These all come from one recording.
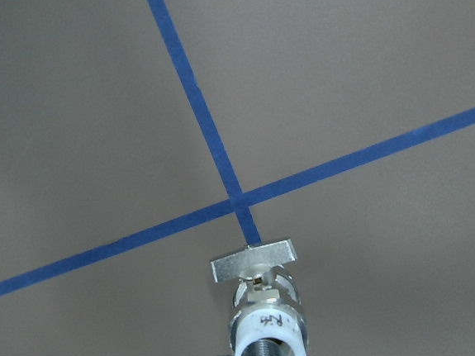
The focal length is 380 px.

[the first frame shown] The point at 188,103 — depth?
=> 25.6 centimetres.
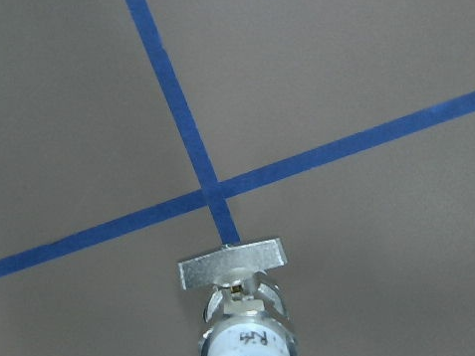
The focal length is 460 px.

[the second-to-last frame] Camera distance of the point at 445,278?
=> 26.6 centimetres.
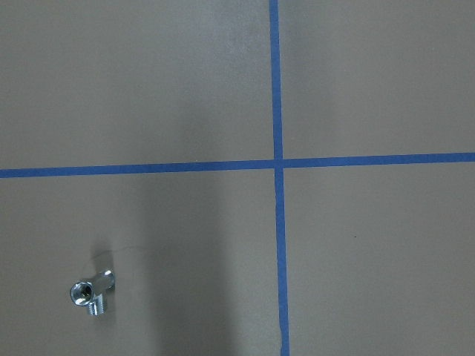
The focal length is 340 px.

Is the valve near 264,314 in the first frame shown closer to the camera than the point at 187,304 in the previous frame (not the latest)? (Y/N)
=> Y.
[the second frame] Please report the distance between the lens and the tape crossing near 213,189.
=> 25.8 centimetres.
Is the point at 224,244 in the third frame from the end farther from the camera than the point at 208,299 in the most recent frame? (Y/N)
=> N.
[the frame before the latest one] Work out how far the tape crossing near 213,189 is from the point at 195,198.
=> 1.1 centimetres.
